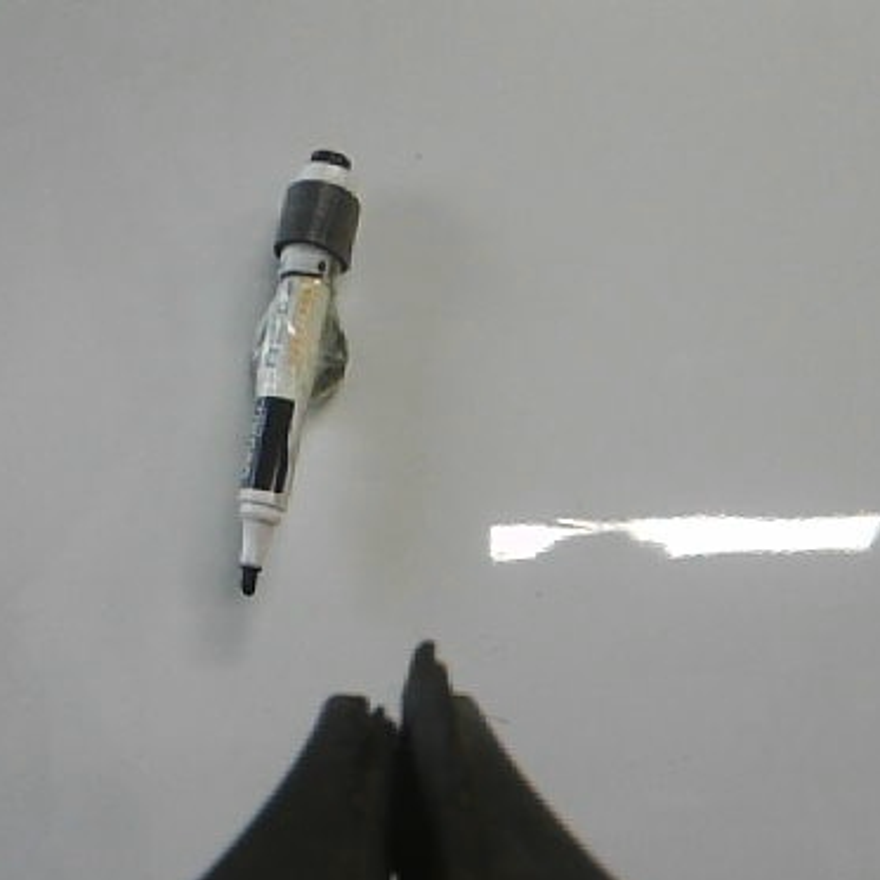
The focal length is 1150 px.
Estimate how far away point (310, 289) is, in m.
0.350
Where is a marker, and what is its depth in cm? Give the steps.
Pixel: (300, 340)
Endpoints: (284, 512), (320, 152)
Apparent size = √((320 - 284)² + (512 - 152)²) = 362 px
Physical size ≈ 11.1 cm
Distance from the camera = focal length · physical size / apparent size = 1150 · 11.1 / 362 = 35.3 cm
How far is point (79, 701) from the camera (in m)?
0.360
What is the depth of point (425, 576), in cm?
36.4
